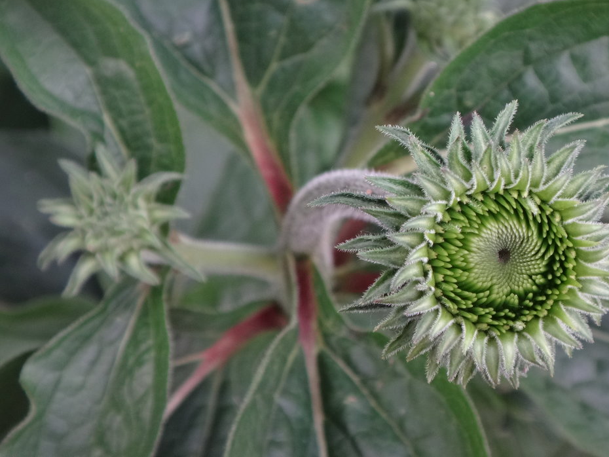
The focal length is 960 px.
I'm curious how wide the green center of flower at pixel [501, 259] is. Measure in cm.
2.1 centimeters
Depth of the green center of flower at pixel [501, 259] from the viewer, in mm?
141 millimeters
